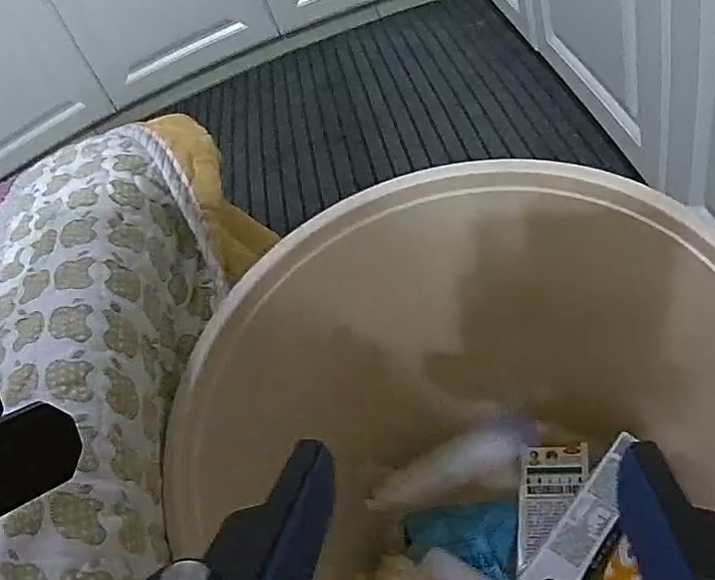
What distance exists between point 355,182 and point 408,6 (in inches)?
24.07

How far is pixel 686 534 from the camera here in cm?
7.8

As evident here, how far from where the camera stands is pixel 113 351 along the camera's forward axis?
0.229 metres

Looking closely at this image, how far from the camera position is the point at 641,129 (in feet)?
2.318

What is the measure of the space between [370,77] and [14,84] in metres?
0.908

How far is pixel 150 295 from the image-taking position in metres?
0.261

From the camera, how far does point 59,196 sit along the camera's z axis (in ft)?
0.940

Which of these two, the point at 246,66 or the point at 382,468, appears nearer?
the point at 382,468

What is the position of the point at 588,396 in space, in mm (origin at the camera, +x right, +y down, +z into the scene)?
(153, 72, 386)

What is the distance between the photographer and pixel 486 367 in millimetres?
395

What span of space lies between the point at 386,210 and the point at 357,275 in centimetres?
3.8

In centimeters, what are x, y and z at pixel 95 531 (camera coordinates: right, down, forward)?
(-9.0, 7.8, 18.0)

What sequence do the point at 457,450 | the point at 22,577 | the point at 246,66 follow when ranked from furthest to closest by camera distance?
the point at 246,66 > the point at 457,450 > the point at 22,577

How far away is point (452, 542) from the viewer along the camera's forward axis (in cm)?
39.2

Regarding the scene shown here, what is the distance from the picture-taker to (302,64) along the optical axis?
4.477 ft

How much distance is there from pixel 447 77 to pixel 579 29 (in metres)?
0.391

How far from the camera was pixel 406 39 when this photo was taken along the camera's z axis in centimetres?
129.0

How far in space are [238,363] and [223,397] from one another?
1.9cm

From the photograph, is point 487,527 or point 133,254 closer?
point 133,254

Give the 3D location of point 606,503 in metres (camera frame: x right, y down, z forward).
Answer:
(0.148, 0.132, 0.337)

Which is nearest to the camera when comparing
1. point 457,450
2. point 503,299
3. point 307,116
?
point 503,299

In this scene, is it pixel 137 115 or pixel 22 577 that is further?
pixel 137 115

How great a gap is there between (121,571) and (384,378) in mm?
223
